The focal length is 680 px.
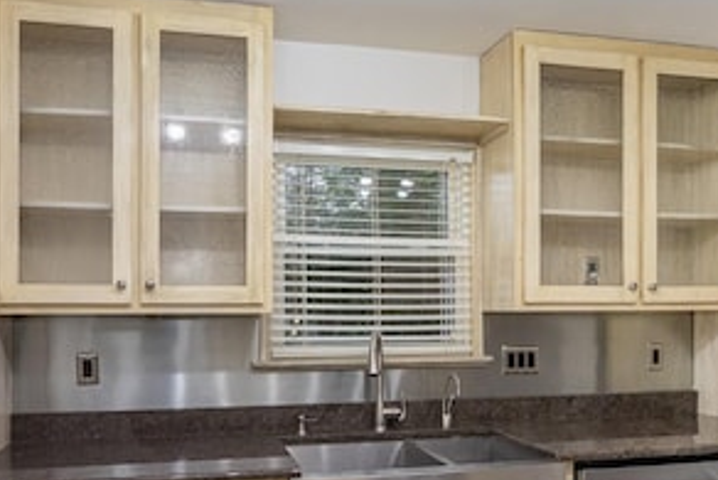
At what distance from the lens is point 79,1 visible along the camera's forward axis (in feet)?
7.48

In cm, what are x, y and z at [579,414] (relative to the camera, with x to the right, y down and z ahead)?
(95, 77, 291)

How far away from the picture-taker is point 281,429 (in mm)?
2552

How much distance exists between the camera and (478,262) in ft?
9.43

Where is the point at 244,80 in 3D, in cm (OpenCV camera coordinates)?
(-40, -54, 242)

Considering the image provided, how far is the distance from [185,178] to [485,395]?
58.9 inches

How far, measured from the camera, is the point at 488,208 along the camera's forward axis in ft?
9.41

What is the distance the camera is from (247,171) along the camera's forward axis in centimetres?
237

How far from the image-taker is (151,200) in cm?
224

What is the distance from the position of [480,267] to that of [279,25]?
4.05 ft

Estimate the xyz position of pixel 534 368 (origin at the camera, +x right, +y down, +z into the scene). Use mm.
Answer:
(750, 561, 2905)

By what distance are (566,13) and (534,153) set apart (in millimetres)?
491

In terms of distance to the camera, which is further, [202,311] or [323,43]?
[323,43]

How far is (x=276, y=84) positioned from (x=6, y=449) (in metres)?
1.69

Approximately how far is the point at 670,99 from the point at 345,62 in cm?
134

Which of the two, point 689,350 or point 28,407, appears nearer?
point 28,407

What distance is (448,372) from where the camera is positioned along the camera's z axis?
279cm

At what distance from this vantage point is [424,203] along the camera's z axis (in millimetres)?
2892

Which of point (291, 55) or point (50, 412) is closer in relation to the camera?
point (50, 412)

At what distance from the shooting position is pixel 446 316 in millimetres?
2848

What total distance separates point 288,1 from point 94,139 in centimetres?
82
